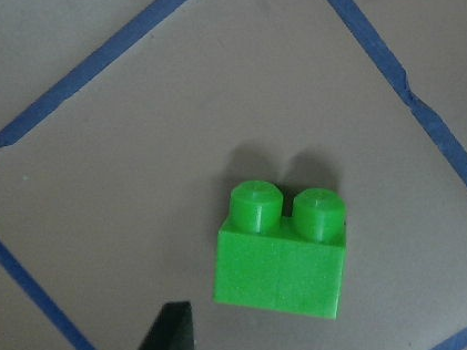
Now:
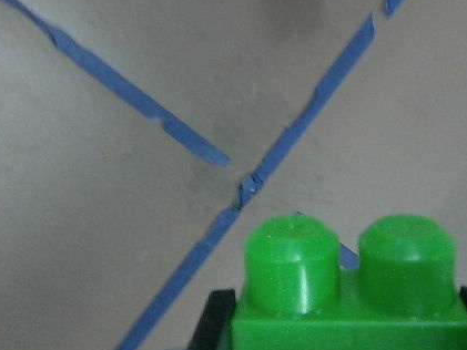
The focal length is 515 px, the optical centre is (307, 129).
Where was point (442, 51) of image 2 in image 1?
out of view
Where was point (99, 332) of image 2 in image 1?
[82, 33]
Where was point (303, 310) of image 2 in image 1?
moved
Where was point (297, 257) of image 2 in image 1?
moved
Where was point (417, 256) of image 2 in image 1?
moved
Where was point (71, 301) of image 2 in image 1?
out of view
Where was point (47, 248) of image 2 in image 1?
out of view
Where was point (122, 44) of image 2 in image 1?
out of view
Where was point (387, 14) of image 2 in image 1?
out of view
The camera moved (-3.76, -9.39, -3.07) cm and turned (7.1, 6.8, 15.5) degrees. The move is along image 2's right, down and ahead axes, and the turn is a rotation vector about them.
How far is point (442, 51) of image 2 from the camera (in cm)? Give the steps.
Match in image 1: out of view, so can't triangulate
Depth by eye ~ 28.8 cm
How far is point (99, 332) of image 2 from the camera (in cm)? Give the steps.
Match in image 1: (82, 33)
Lens distortion: small
Corrected for the turn = (82, 33) rotated by (-7.1, -6.8, -15.5) degrees = (-2, 168)
Parallax in y = 168 - 332 = -164 px
Pixels from centre = 168 - 129 = 39 px
Depth = (focal length * move down - pixels from centre * move ahead) / parallax = (515 * (-9.39) - 39 * (-3.07)) / (-164) = (-4835.85 - (-119.73)) / (-164) = -4716.12 / (-164) = 28.8 cm
